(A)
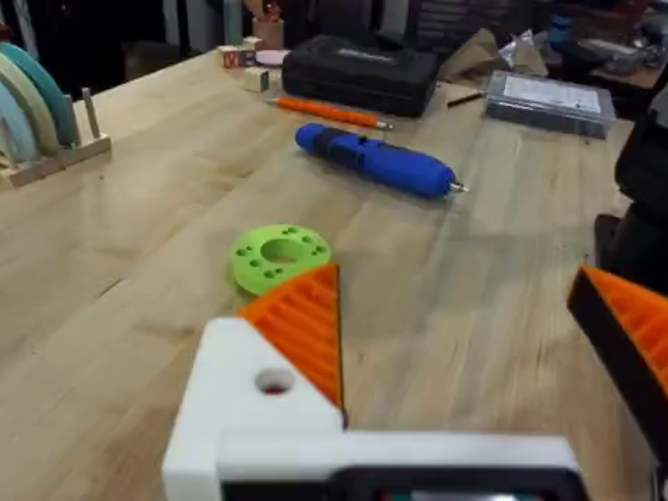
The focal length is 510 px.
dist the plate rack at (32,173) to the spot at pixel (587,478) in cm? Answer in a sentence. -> As the crow flies, the plate rack at (32,173) to the spot at pixel (587,478) is 57.3cm.
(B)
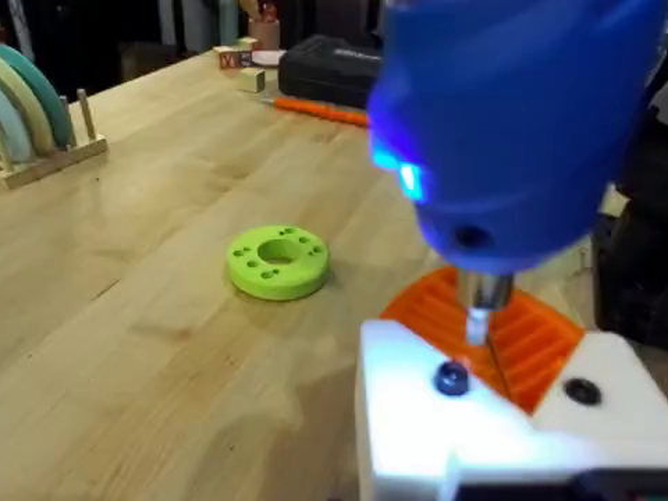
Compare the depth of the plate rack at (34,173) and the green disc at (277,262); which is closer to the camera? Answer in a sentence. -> Between the plate rack at (34,173) and the green disc at (277,262), the one that comes first in depth is the green disc.
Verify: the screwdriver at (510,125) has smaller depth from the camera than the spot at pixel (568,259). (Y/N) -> Y
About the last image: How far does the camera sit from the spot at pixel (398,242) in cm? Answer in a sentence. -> Relative to the camera, the spot at pixel (398,242) sits at a depth of 50.2cm.
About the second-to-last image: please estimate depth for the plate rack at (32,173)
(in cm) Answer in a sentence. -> The plate rack at (32,173) appears at a camera distance of 53.9cm.
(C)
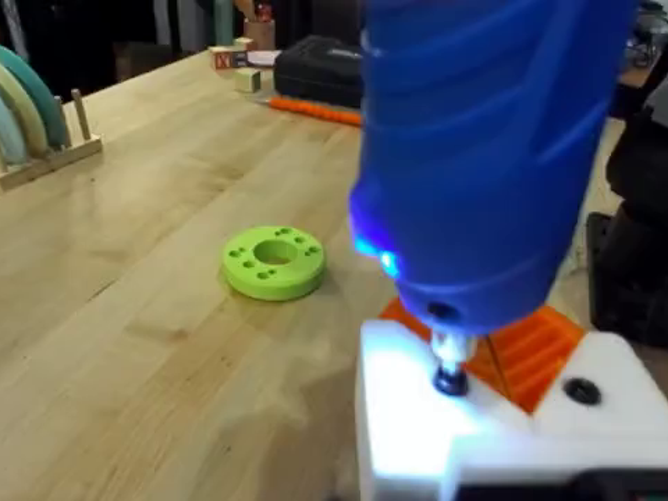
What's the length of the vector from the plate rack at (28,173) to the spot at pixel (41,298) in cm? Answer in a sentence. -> The distance from the plate rack at (28,173) to the spot at pixel (41,298) is 20.5cm.
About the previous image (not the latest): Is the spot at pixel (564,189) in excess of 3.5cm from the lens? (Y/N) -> Y
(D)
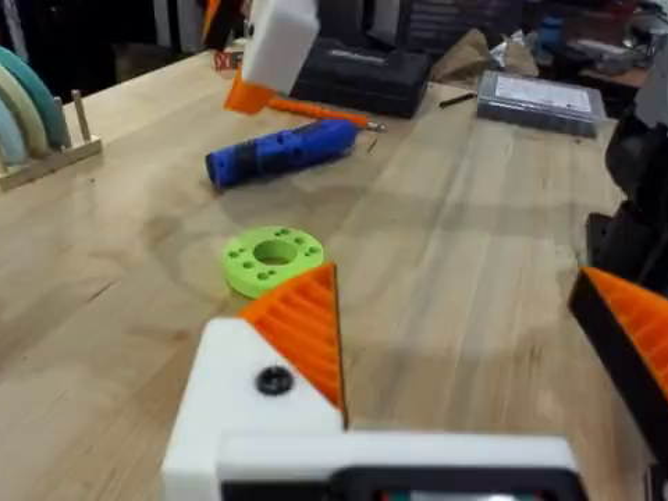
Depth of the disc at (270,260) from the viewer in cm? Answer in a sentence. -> Along the camera's viewing axis, the disc at (270,260) is 45.6cm out.
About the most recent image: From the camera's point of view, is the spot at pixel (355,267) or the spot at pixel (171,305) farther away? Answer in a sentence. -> Of the pair the spot at pixel (171,305) and the spot at pixel (355,267), the one farther out is the spot at pixel (355,267).
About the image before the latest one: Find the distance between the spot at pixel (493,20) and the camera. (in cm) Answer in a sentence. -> In camera coordinates, the spot at pixel (493,20) has a depth of 9.3cm.
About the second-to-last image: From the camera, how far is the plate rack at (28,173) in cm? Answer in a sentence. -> From where the picture was taken, the plate rack at (28,173) is about 53.9cm away.
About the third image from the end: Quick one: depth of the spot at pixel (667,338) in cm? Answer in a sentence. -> Along the camera's viewing axis, the spot at pixel (667,338) is 40.3cm out.
